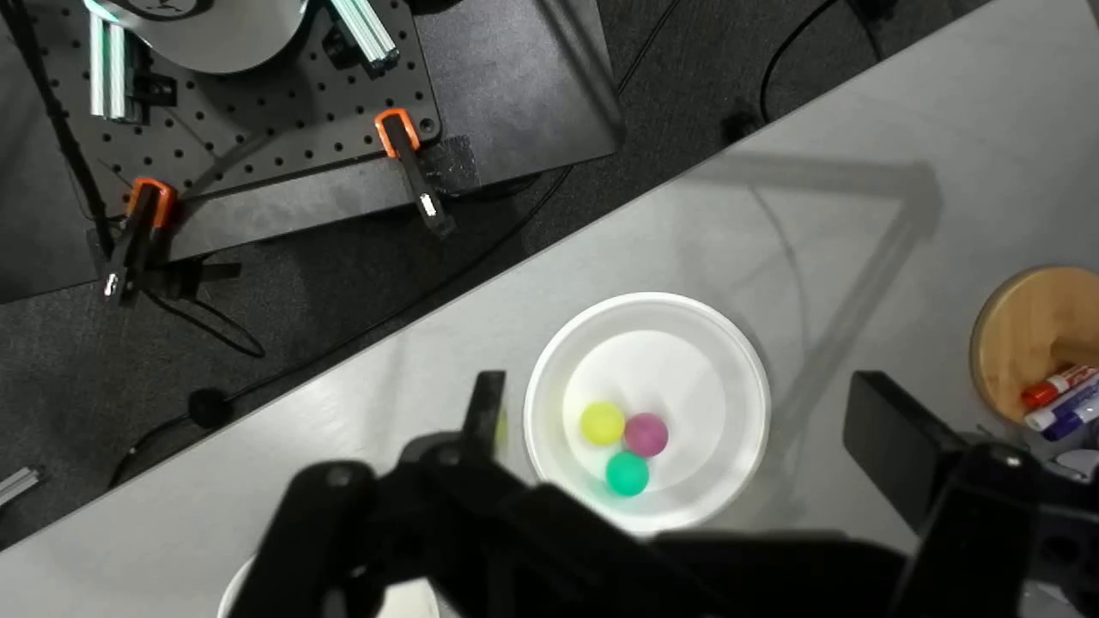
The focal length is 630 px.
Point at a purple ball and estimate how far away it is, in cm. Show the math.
Location: (646, 430)
Edge pixels: (624, 435), (668, 435)
Size in the image = 668 - 624 = 44 px
Real size ~ 3.9 cm
Depth = focal length * real size / size in the image = 630 * 3.9 / 44 = 55.8 cm
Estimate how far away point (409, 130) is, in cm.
52.4
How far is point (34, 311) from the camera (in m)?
1.25
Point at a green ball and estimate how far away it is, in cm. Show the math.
Location: (628, 470)
Edge pixels: (607, 464), (645, 484)
Size in the image = sqrt((645 - 607)**2 + (484 - 464)**2) = 43 px
Real size ~ 3.7 cm
Depth = focal length * real size / size in the image = 630 * 3.7 / 43 = 54.2 cm
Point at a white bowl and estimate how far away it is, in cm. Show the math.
Location: (650, 353)
Edge pixels: (548, 344), (753, 471)
Size in the image = sqrt((753 - 548)**2 + (471 - 344)**2) = 241 px
Real size ~ 22.3 cm
Depth = focal length * real size / size in the image = 630 * 22.3 / 241 = 58.3 cm
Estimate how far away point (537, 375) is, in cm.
55.3
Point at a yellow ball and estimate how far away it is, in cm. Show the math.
Location: (601, 419)
Edge pixels: (580, 424), (624, 424)
Size in the image = 624 - 580 = 44 px
Real size ~ 3.9 cm
Depth = focal length * real size / size in the image = 630 * 3.9 / 44 = 55.8 cm
